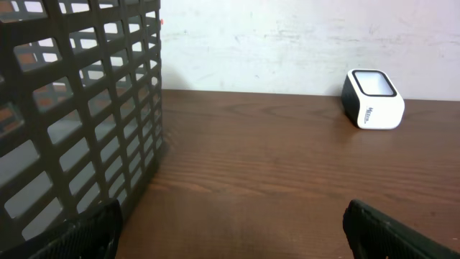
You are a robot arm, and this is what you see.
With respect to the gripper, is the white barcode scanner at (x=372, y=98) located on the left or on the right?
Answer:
Right
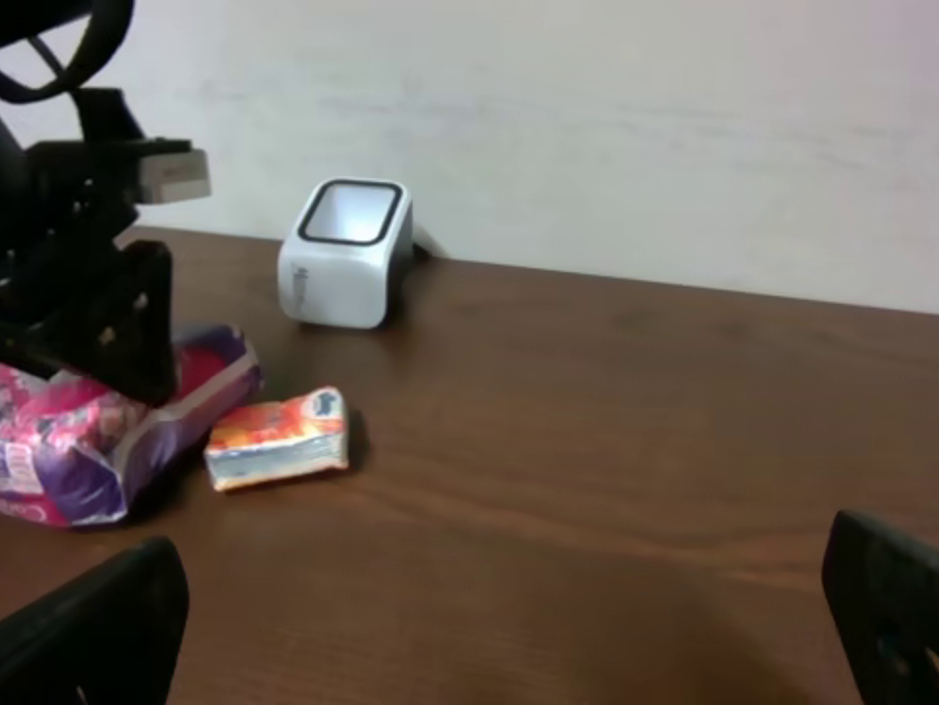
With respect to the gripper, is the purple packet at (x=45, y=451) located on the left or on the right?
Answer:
Left
